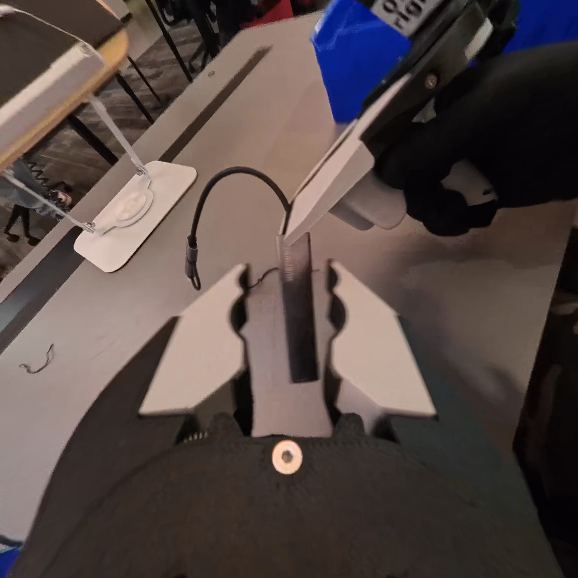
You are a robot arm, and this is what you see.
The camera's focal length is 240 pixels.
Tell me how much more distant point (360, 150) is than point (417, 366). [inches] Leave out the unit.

1.9

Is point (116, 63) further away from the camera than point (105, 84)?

no

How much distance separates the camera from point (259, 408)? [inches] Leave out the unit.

8.6

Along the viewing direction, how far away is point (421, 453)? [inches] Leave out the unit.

2.1

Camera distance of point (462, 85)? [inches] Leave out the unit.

5.2

